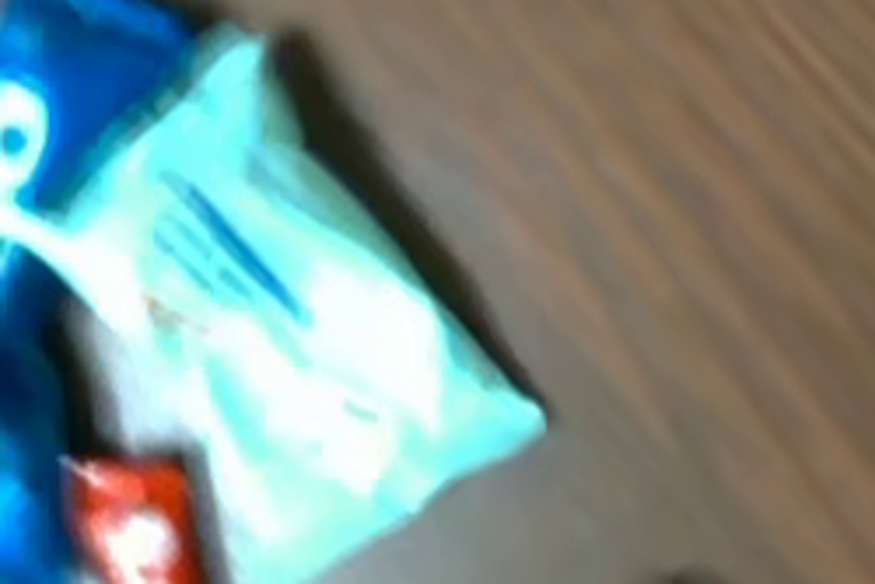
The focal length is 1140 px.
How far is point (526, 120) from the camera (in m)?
0.293
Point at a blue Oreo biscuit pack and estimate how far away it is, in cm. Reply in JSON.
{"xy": [85, 57], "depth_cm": 30.5}
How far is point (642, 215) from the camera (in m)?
0.286
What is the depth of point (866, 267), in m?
0.271
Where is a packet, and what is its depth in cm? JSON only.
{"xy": [218, 246], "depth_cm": 28.7}
